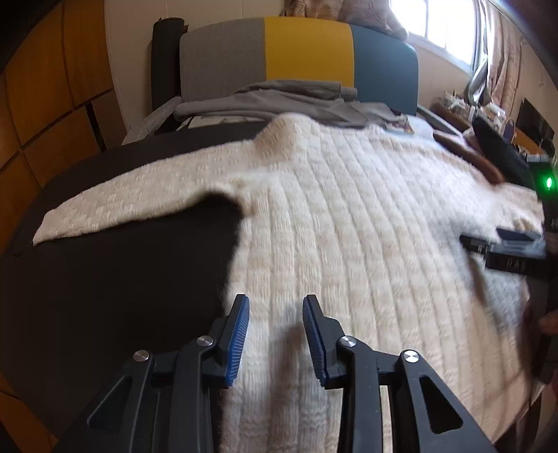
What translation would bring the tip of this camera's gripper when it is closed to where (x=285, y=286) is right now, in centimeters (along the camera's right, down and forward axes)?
(0.7, -0.4, 1.5)

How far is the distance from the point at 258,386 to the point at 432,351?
12.3 cm

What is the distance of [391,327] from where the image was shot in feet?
0.41

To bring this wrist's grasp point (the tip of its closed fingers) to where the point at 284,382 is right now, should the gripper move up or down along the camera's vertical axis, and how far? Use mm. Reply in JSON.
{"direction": "down", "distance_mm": 51}

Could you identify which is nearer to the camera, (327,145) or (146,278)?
(146,278)

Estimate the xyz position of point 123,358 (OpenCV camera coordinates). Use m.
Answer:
(-0.116, 0.089, 0.116)

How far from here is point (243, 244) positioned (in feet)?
0.56

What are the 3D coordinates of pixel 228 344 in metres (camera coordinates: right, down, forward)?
(-0.019, 0.042, 0.080)

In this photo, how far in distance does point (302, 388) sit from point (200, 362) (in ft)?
0.24

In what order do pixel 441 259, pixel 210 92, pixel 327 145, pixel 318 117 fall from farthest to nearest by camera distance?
pixel 210 92, pixel 318 117, pixel 327 145, pixel 441 259

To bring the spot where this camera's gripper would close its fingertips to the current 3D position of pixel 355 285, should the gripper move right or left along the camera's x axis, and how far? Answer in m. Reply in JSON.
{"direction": "right", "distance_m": 0.058}

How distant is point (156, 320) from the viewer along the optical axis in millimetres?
138

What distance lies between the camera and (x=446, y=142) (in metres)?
0.38

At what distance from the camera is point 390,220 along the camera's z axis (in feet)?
0.60

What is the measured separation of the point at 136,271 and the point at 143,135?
0.53m

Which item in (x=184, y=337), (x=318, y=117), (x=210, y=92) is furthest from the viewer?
(x=210, y=92)

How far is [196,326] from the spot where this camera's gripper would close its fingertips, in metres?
0.06

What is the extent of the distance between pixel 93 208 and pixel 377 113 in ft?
2.85

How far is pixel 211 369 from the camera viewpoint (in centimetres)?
6.8

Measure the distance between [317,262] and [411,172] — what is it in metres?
0.20

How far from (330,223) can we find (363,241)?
3.3cm

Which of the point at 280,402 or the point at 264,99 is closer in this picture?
the point at 280,402

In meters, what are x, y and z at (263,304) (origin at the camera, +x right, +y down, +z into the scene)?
(-0.008, 0.041, 0.139)

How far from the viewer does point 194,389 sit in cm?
5.4

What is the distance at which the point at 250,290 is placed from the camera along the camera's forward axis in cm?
14.5

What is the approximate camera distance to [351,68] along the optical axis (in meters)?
0.66
